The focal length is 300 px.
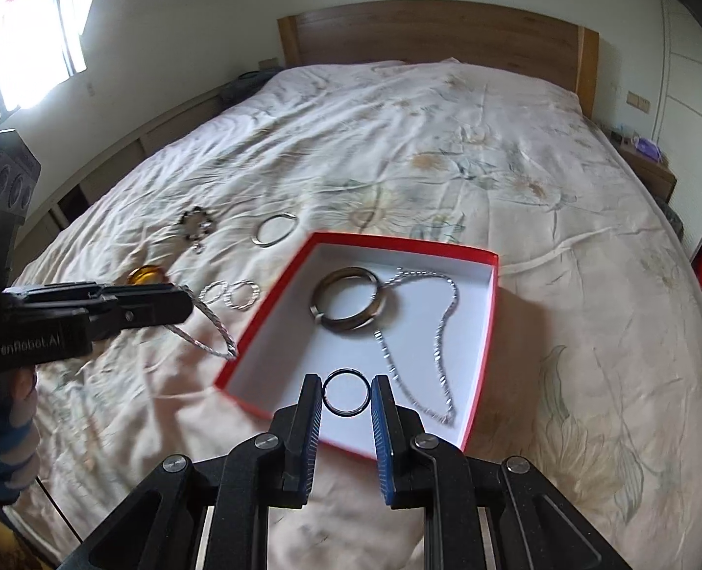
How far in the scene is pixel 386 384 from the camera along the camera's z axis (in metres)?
0.112

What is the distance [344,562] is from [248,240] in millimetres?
407

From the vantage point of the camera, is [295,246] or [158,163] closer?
[295,246]

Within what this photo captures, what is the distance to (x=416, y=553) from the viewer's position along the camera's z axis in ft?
0.478

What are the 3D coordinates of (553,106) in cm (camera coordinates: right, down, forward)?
(80.7, -73.0, 84.8)

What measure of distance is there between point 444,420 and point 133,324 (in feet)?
0.731

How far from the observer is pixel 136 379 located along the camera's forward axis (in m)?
0.275

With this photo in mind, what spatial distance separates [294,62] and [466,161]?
5.751 feet

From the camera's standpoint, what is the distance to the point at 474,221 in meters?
0.367

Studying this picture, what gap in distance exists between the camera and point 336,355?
0.274m

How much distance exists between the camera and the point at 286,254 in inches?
14.48

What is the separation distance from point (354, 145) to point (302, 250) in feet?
1.222

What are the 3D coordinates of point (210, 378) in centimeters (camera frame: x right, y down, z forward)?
(-14.6, 9.5, 27.8)

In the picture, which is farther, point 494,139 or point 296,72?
point 296,72

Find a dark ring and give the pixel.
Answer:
(346, 392)

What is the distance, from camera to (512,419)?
0.677 ft

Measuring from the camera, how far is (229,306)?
1.089ft

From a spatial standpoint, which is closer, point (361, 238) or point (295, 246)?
point (361, 238)
